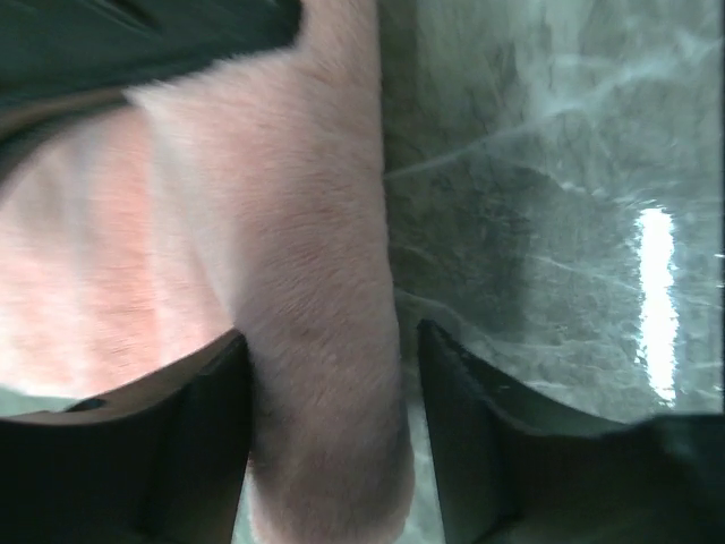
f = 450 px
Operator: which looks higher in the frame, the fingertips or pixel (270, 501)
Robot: the fingertips
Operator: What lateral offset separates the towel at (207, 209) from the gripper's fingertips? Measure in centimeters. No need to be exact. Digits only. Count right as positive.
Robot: -4
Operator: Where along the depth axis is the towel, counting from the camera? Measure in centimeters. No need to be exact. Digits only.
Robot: 12
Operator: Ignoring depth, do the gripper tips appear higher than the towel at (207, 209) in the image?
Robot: no
